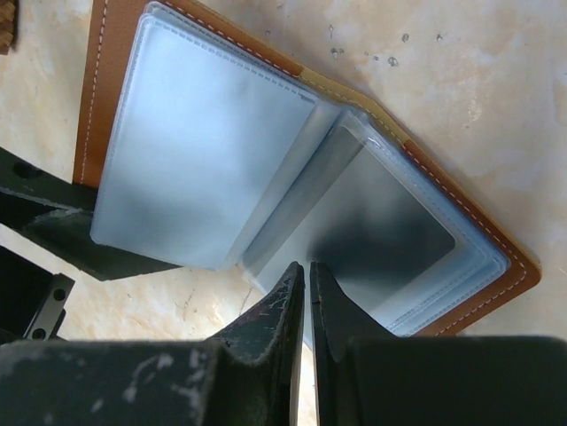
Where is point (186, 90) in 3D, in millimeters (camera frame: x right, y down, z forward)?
(-28, -36, 115)

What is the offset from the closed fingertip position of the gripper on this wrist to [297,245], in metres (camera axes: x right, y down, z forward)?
(-0.004, -0.009, 0.003)

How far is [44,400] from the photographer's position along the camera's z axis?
32 mm

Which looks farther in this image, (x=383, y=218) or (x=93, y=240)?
(x=93, y=240)

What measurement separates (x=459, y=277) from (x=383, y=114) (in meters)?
0.057

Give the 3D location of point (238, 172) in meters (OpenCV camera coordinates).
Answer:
(-0.015, -0.014, 0.135)

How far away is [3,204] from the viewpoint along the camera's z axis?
15.6 cm

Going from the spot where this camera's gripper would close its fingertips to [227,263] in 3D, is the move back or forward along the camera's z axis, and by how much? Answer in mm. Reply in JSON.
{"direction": "forward", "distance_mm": 22}

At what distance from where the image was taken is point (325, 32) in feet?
0.416

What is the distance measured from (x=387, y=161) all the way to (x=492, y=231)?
1.50 inches

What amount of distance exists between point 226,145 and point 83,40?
14.1cm

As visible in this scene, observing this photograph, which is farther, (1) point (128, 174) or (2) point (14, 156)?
(2) point (14, 156)

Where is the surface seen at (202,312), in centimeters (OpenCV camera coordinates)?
(-4.7, 5.9, 23.1)

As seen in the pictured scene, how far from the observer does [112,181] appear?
13.7cm

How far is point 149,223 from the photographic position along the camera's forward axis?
15.1cm

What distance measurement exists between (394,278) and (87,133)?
118mm

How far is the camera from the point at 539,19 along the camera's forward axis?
0.295 ft

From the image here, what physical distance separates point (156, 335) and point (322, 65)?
0.225 m

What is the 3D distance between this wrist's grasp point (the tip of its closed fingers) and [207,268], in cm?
4.8

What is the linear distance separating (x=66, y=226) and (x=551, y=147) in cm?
17.3

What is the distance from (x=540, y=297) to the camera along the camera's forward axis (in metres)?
0.110

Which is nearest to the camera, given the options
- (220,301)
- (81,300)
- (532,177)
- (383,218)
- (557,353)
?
(557,353)

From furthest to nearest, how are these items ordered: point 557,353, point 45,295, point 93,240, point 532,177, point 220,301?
point 220,301 → point 45,295 → point 93,240 → point 532,177 → point 557,353

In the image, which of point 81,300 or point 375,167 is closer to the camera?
point 375,167

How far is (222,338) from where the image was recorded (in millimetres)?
80

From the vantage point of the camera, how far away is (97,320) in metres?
0.337

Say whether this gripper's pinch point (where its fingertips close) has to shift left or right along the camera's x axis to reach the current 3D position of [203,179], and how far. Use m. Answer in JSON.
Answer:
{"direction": "left", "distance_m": 0.038}
